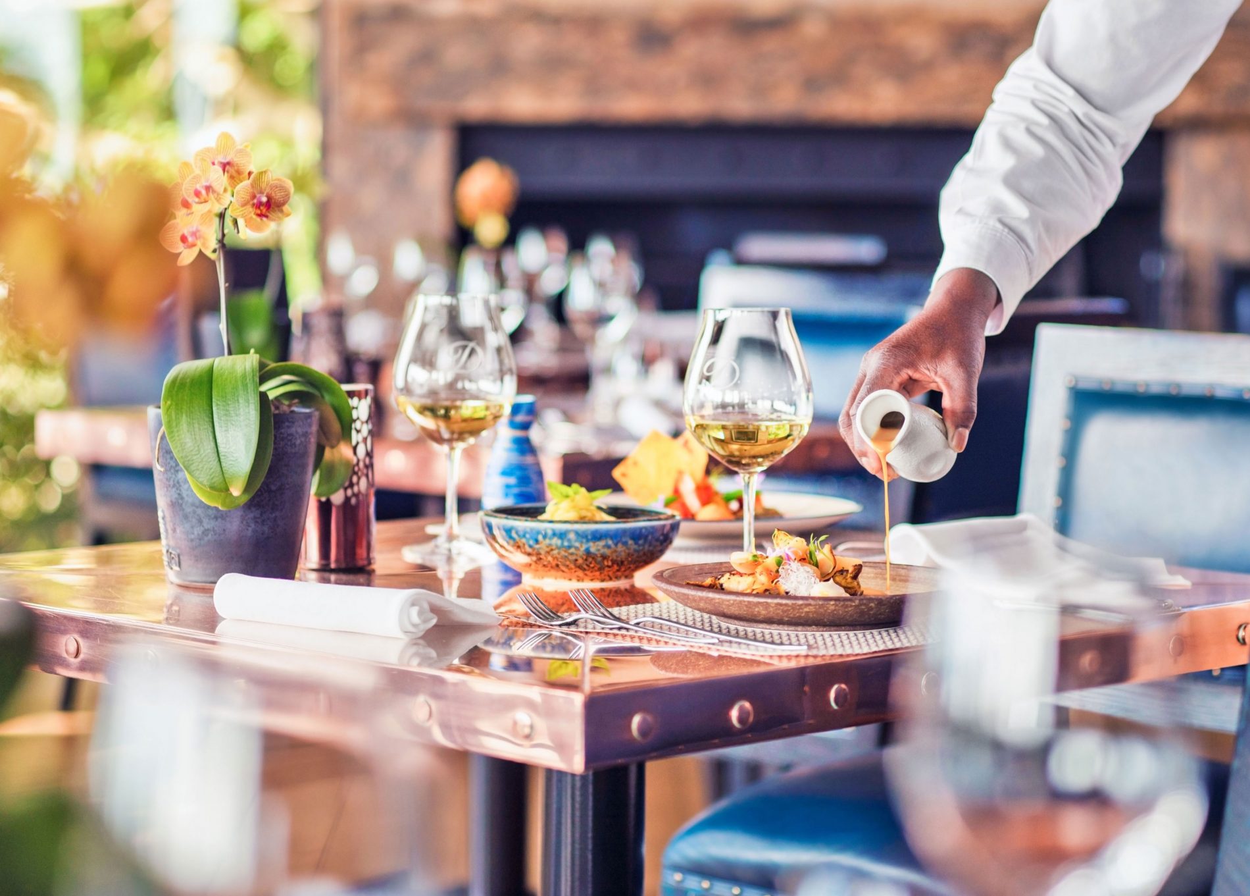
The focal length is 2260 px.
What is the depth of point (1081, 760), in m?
1.05
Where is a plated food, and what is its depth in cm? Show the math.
Pixel: (797, 587)
Edge pixels: (651, 580), (937, 587)
Apparent span = √((937 − 651)² + (587 − 580)²) = 286 px
Real span ≈ 21.4 cm
Distance from the camera = focal length × real span / apparent span = 2260 × 21.4 / 286 = 169.1 cm
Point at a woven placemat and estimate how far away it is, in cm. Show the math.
Pixel: (770, 636)
Edge pixels: (570, 626), (927, 641)
Apparent span = √((927 − 570)² + (641 − 626)²) = 357 px
Real span ≈ 25.9 cm
Distance from the camera = focal length × real span / apparent span = 2260 × 25.9 / 357 = 164.0 cm
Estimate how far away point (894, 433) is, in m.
1.73
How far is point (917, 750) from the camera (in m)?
1.03
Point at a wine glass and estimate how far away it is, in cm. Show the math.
Pixel: (454, 397)
Edge pixels: (444, 565), (456, 297)
Apparent span = √((456 − 444)² + (565 − 297)²) = 268 px
Real span ≈ 24.4 cm
Distance from the camera = focal length × real span / apparent span = 2260 × 24.4 / 268 = 205.8 cm
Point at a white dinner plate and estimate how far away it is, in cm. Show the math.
Pixel: (781, 502)
Edge pixels: (601, 502), (862, 509)
Apparent span = √((862 − 601)² + (509 − 502)²) = 261 px
Real span ≈ 24.5 cm
Distance from the camera = focal length × real span / apparent span = 2260 × 24.5 / 261 = 212.1 cm
